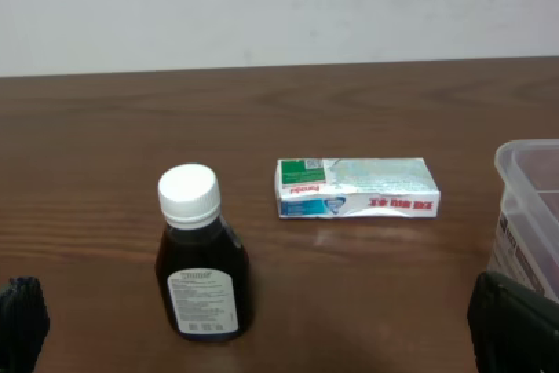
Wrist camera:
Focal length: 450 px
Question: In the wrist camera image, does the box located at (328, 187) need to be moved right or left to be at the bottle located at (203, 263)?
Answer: left

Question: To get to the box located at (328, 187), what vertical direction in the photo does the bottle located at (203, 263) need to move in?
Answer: up

